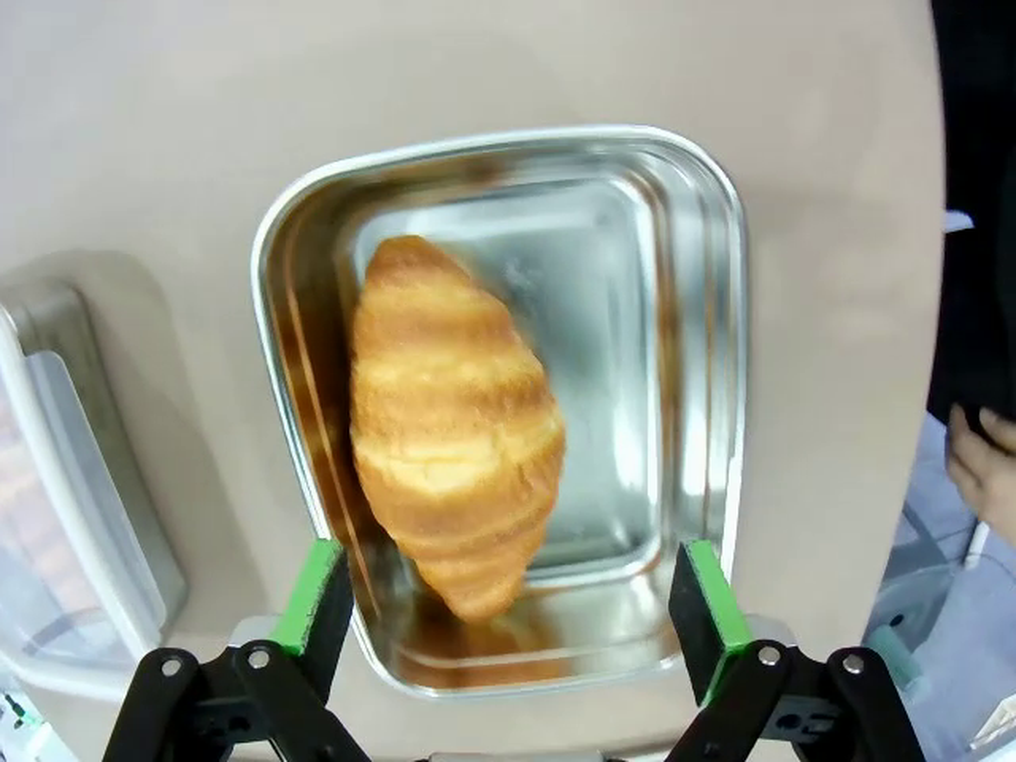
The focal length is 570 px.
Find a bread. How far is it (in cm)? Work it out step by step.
Pixel: (456, 505)
Endpoints: (351, 430), (564, 430)
Apparent span = 564 - 351 = 213 px
True span ≈ 6.7 cm
Depth = focal length * true span / apparent span = 570 * 6.7 / 213 = 17.9 cm
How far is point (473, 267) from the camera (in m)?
0.191
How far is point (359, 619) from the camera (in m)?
0.179
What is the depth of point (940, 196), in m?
0.180
